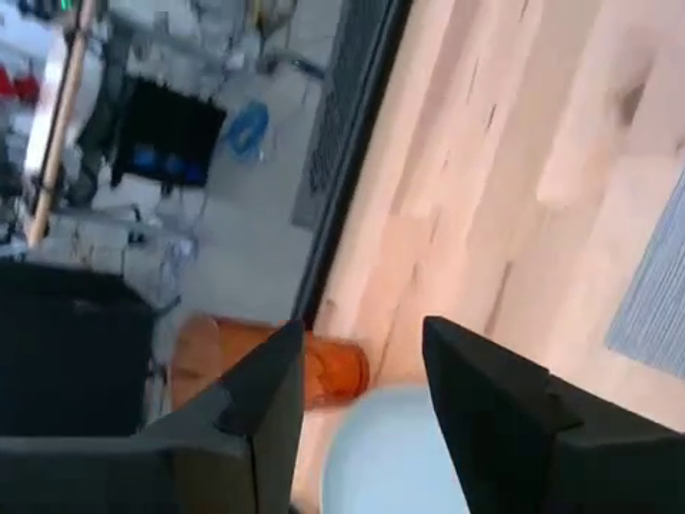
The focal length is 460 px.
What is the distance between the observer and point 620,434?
0.192ft

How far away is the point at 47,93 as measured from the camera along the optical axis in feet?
6.568

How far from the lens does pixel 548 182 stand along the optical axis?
0.344 m

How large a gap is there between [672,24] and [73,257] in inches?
141.93

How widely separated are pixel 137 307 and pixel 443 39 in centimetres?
275.0

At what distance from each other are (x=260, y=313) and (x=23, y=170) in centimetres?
136.6

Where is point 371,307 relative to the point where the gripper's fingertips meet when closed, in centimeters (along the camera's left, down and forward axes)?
(-2.3, 2.8, 32.9)

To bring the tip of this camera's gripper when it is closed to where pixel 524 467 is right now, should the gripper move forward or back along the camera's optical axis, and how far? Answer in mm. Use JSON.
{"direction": "back", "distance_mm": 49}

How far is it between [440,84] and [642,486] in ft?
1.417

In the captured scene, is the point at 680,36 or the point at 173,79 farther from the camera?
the point at 173,79

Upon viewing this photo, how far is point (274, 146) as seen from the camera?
210.8cm

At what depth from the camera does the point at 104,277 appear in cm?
316.6

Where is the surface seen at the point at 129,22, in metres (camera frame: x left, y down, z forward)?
(1.105, -1.216, 2.328)

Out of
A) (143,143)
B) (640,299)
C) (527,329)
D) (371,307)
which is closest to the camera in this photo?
(640,299)

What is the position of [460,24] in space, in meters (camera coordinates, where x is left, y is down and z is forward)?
(-0.106, -0.210, 0.426)

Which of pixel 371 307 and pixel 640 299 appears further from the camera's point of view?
pixel 371 307

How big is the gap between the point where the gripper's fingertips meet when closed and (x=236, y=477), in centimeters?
6.4

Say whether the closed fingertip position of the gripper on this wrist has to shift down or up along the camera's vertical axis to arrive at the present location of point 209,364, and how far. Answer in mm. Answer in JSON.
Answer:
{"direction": "down", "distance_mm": 65}

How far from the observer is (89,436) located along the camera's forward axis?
8.245 ft

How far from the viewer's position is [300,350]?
8.9cm

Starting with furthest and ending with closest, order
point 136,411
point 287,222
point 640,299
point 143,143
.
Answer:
point 136,411, point 143,143, point 287,222, point 640,299

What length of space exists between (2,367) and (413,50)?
2.637 meters

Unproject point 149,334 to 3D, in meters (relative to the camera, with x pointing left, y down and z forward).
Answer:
(1.177, 0.473, 2.737)

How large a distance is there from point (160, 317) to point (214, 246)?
0.662 metres

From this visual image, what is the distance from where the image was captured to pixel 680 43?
0.990 feet

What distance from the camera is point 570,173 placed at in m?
0.334

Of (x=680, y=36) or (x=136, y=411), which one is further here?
(x=136, y=411)
